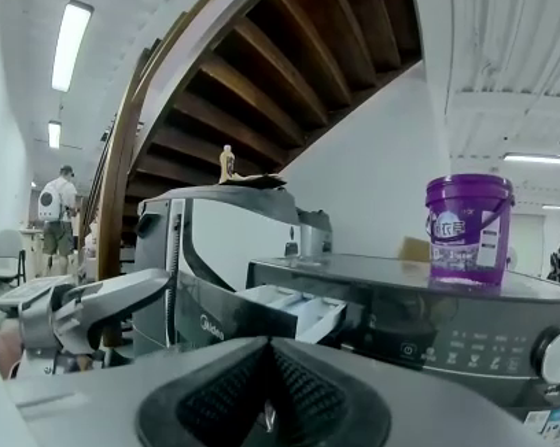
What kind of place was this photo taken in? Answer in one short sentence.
It is an indoor room with white walls, fluorescent ceiling lights and a wooden staircase.
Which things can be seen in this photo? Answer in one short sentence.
There are laundry machines, a purple bucket, an open drawer, a small bottle, a staircase, a robot arm, a chair and a person.
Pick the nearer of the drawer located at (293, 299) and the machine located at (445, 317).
The machine
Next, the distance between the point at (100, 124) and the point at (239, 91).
301.0 centimetres
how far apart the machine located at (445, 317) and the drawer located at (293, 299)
21.2 centimetres
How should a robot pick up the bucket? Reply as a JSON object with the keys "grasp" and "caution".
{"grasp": "hold it by its handle or rim", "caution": "keep it upright in case it has something inside"}
